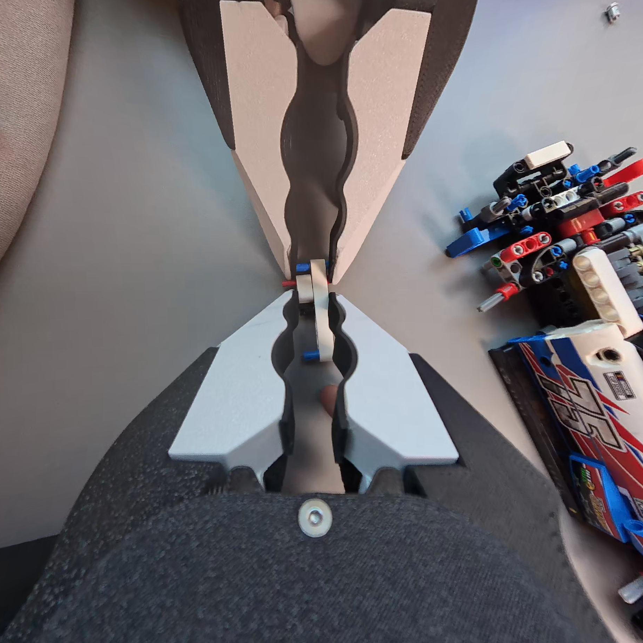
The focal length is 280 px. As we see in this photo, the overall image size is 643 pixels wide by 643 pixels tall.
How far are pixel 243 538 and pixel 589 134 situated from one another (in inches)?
11.25

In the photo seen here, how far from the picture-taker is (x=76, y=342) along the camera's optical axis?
14.1cm

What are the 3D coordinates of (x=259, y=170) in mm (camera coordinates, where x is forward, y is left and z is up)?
(114, 25, 61)

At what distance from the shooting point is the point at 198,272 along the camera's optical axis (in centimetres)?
15.2

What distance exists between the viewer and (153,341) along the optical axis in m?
0.145

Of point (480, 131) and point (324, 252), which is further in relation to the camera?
point (480, 131)

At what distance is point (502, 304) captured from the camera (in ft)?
0.548

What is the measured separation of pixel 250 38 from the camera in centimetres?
9.2

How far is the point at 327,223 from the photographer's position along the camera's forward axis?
0.163m

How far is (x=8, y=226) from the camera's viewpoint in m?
0.139

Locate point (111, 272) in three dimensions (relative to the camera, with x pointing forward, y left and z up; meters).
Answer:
(0.147, 0.111, 0.026)

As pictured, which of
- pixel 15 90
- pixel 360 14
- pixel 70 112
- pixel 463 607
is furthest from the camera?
pixel 70 112

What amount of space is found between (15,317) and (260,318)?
13.4 cm

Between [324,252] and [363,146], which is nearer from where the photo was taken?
[363,146]

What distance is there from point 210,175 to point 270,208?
6.6cm

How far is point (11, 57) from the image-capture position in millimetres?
133

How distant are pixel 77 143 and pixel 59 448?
0.162 meters

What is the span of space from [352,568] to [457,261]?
0.163 metres

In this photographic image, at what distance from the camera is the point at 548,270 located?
14.4cm

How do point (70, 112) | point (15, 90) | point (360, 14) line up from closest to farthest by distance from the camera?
point (360, 14)
point (15, 90)
point (70, 112)

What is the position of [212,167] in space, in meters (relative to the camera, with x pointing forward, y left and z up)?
(0.160, 0.063, 0.089)

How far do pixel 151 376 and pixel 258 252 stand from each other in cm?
8.6

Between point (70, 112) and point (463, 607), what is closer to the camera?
point (463, 607)
